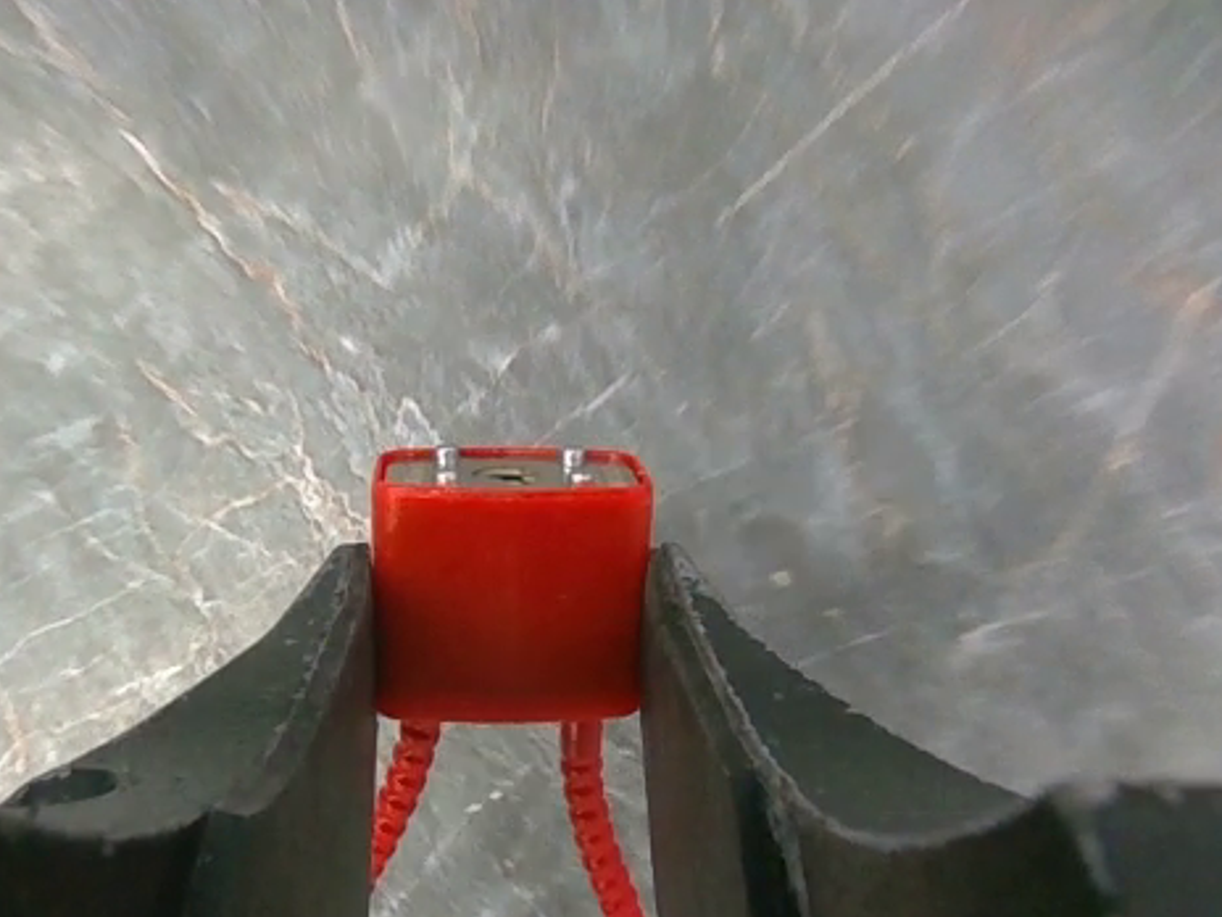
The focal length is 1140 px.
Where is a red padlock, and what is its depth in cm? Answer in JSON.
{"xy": [506, 525], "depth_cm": 13.1}
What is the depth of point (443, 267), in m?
0.21
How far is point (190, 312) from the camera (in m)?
0.20
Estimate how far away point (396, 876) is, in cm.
21.2
